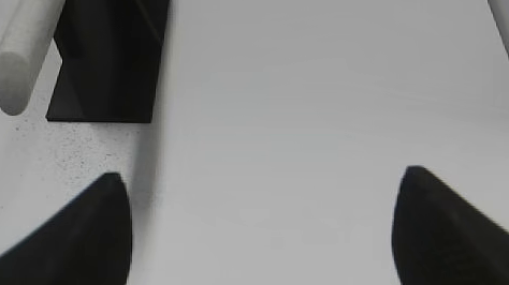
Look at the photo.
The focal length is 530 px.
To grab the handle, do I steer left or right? Left.
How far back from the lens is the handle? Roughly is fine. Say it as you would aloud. Two hundred fifty millimetres.
